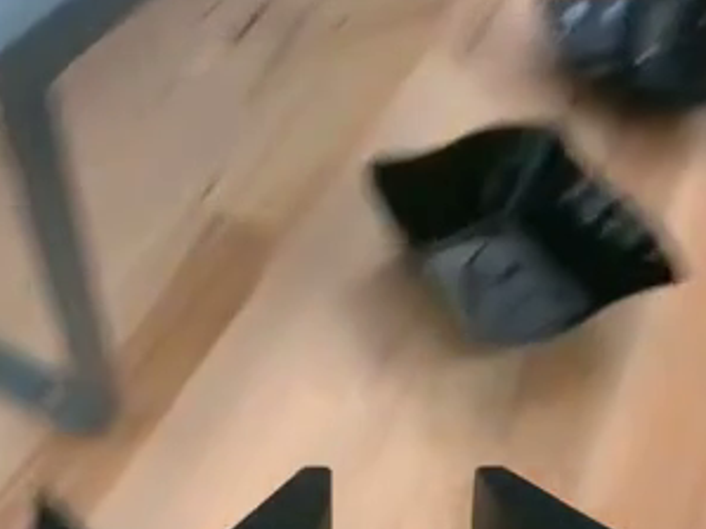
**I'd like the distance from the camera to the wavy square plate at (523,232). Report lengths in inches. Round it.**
around 12 in

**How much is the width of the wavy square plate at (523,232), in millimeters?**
around 72 mm

